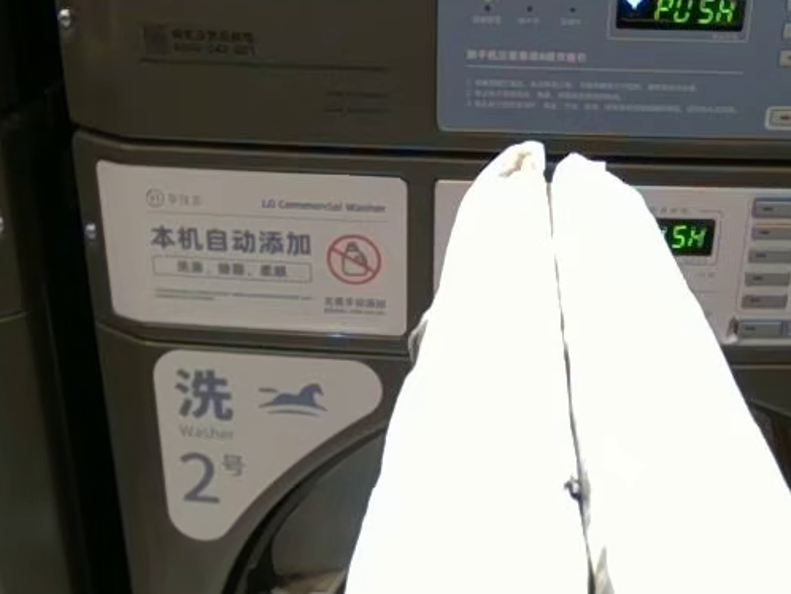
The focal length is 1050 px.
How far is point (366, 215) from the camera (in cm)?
62.8
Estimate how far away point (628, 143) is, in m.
0.604
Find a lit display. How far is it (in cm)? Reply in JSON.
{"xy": [680, 8], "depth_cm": 57.4}
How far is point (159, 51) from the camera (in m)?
0.595
